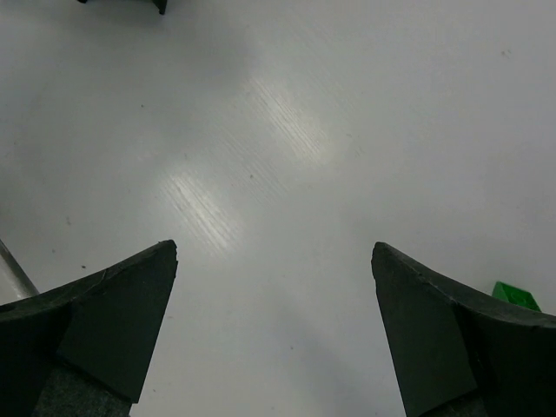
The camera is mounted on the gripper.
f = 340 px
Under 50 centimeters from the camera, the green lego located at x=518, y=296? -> Yes.
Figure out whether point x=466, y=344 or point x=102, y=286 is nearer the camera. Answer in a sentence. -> Looking at point x=102, y=286 and point x=466, y=344, what sits nearer the lens is point x=466, y=344.
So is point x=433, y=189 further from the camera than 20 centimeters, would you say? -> Yes.
